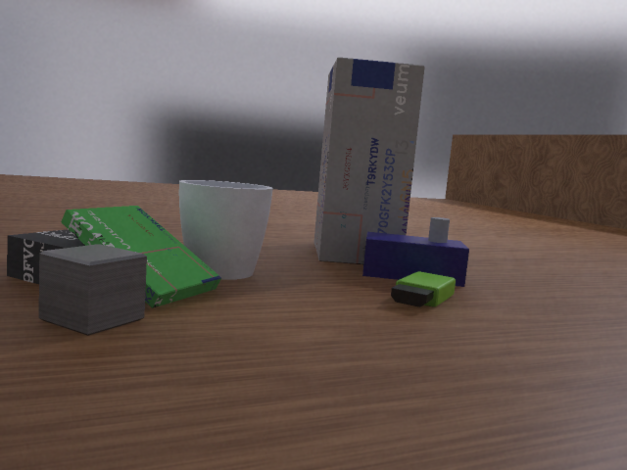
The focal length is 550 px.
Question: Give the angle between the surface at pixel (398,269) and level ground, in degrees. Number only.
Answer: 90

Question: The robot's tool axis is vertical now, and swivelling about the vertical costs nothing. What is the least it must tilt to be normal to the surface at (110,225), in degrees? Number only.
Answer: 28

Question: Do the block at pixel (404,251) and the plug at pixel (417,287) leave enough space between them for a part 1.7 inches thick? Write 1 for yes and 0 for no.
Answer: 0

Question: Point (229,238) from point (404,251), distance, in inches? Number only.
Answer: 4.8

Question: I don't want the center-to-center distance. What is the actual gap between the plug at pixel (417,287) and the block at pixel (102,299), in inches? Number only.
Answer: 5.3

